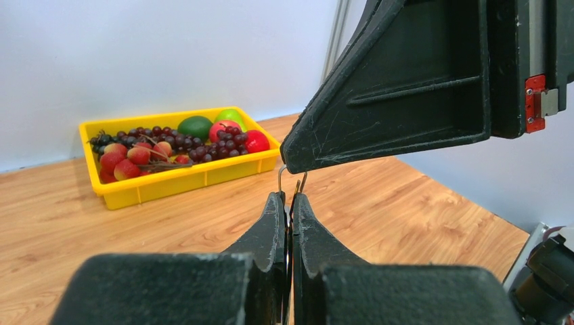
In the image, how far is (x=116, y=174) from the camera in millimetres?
508

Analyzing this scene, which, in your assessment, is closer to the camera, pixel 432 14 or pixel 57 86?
pixel 432 14

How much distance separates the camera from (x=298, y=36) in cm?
87.4

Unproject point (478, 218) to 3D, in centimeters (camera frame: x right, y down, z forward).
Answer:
(42.7, 12.2, 66.6)

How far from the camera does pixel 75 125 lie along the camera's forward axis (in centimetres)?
60.8

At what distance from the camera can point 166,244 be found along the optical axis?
46.9cm

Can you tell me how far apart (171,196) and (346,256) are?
550 millimetres

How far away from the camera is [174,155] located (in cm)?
64.5

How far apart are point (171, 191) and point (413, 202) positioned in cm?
52.7

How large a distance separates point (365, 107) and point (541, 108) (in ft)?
0.20

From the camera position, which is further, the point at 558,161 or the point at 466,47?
the point at 558,161

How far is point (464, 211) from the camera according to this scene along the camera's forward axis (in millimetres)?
678

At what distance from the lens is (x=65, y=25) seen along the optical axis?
51.9 cm

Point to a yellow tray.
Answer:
(189, 182)

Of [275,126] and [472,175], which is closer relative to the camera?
[472,175]

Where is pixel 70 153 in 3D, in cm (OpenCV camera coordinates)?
(-48.0, -2.6, 62.5)

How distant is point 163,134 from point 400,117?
622mm

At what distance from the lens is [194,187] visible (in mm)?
584
